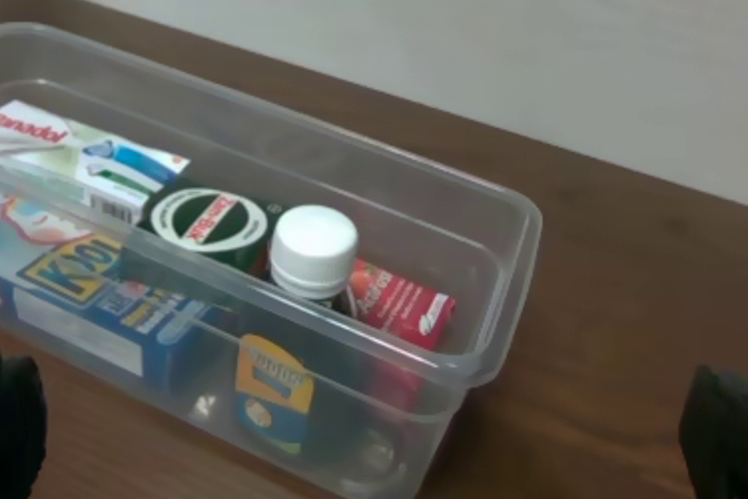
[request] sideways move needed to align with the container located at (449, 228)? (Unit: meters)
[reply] right: 0.043 meters
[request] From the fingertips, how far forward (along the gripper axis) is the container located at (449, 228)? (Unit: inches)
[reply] 8.5 inches
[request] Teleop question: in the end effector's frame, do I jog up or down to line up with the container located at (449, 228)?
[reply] down
